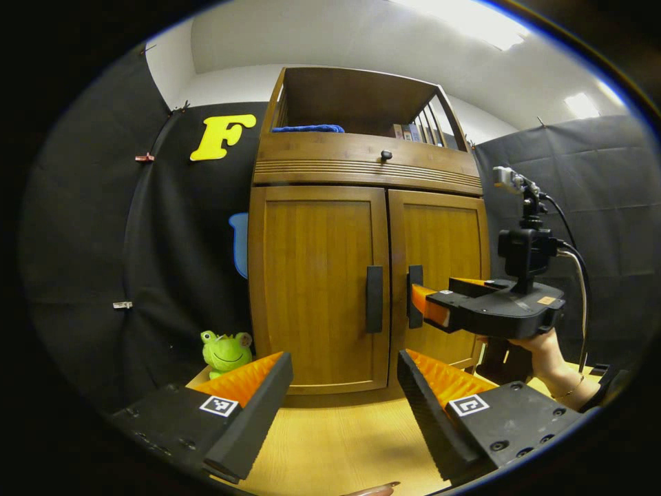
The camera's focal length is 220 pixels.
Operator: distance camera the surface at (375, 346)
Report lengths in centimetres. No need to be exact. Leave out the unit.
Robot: 43
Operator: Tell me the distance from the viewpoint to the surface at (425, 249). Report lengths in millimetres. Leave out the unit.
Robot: 455
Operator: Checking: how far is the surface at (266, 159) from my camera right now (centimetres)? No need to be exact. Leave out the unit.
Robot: 44
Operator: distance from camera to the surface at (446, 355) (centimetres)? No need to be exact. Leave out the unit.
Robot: 44
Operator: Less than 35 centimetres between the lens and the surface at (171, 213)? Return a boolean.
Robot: False
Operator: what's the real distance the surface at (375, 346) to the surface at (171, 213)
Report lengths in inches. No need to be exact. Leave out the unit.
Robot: 37
